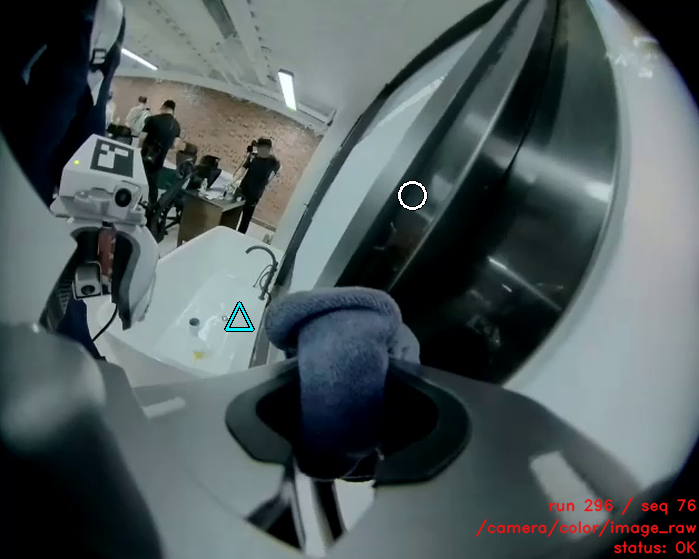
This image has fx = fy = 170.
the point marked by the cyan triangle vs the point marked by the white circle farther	The point marked by the cyan triangle
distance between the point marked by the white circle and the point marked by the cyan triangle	58.8 inches
